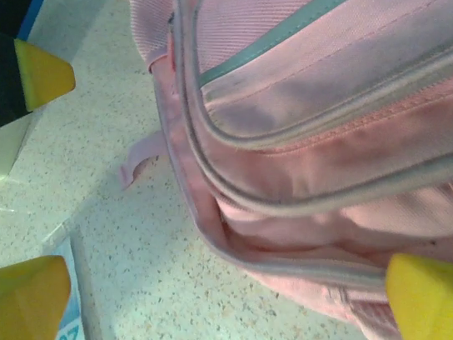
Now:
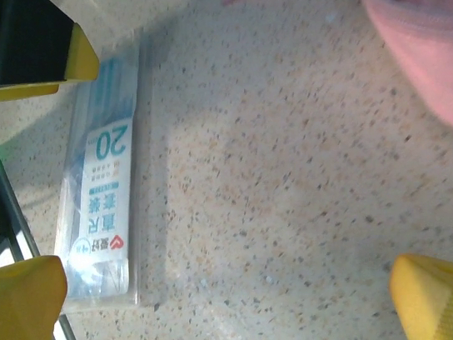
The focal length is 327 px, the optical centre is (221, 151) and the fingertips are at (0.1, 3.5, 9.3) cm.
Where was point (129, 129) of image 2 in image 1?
[80, 328]
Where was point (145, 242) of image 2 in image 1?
out of view
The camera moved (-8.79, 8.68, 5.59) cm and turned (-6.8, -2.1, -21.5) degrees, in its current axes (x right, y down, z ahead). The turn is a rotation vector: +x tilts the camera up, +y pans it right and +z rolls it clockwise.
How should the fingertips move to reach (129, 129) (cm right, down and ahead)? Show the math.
In image 1: (80, 328)
Lens distortion: small
With the camera's turn undone = (80, 328) rotated by (6.8, 2.1, 21.5) degrees = (55, 222)
Parallax in y = 222 - 129 = 93 px
Pixels from centre = 222 - 151 = 71 px
Depth = (focal length · move down - pixels from centre · move ahead) / parallax = (327 · 8.68 - 71 · 5.59) / 93 = (2838.36 - 396.89) / 93 = 2441.47 / 93 = 26.3 cm
Right of the camera = (x - centre x) · depth / focal length = (129 - 221) · 26.3 / 327 = -7.4 cm
Down from the camera = (y - centre y) · depth / focal length = (129 - 151) · 26.3 / 327 = -1.8 cm
Offset = (right, down, depth) - fingertips = (-7.4, -1.8, 26.3) - (0.1, 3.5, 9.3) = (-7.5, -5.3, 17.0) cm
Would the fingertips close on that exact spot? no
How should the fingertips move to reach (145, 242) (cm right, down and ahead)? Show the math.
In image 1: out of view, so can't triangulate
Depth ≈ 22.4 cm
Right of the camera = (x - centre x) · depth / focal length = (145 - 221) · 22.4 / 327 = -5.2 cm
Down from the camera = (y - centre y) · depth / focal length = (242 - 151) · 22.4 / 327 = 6.2 cm
Offset = (right, down, depth) - fingertips = (-5.2, 6.2, 22.4) - (0.1, 3.5, 9.3) = (-5.3, 2.7, 13.1) cm
Would the fingertips close on that exact spot? no
